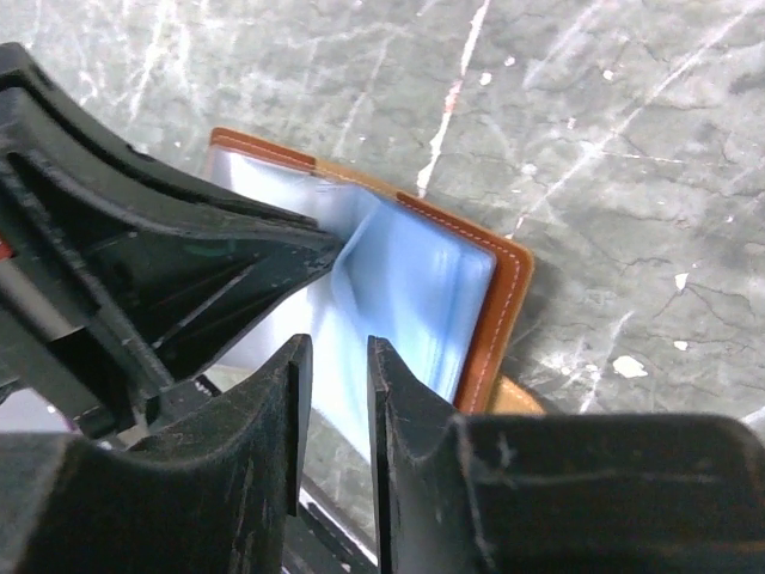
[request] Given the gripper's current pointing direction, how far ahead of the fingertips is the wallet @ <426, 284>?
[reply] Moving straight along its axis, the tool tip reaches the level of the wallet @ <426, 284> after 32 millimeters.
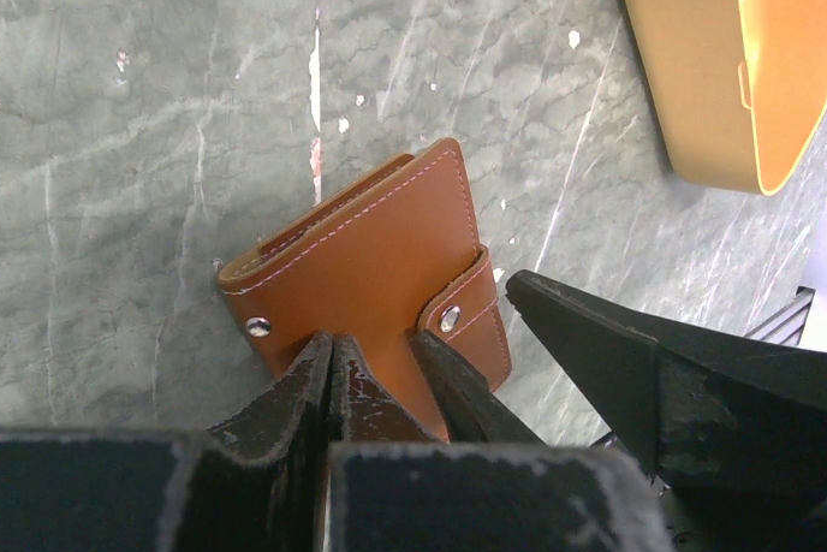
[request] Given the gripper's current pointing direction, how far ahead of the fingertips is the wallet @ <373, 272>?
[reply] Moving straight along its axis, the tool tip reaches the level of the wallet @ <373, 272> after 14 millimeters.
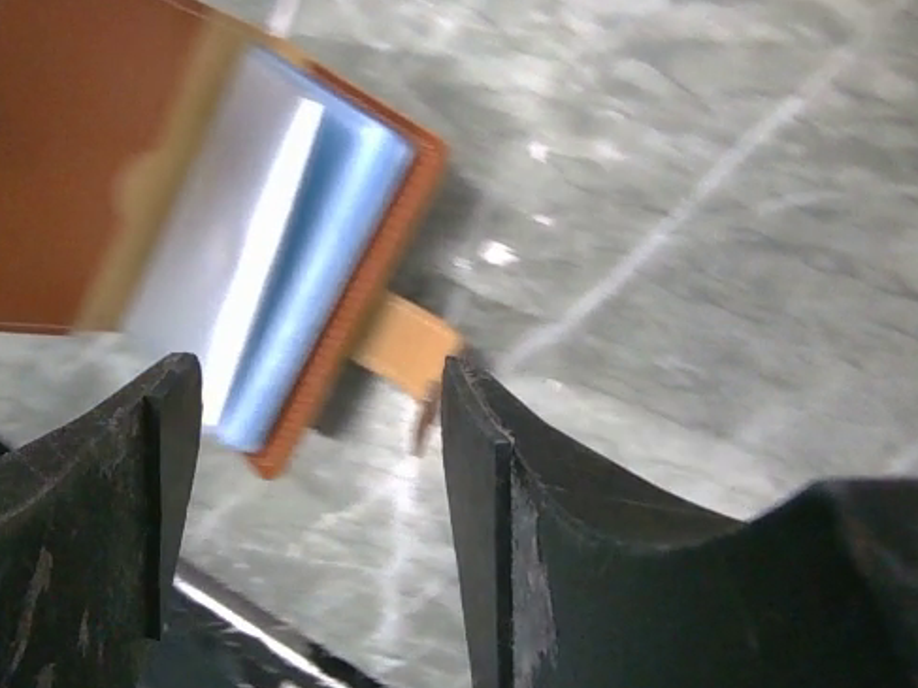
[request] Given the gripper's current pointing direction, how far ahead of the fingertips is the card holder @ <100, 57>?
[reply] Moving straight along its axis, the tool tip reaches the level of the card holder @ <100, 57> after 85 millimeters.
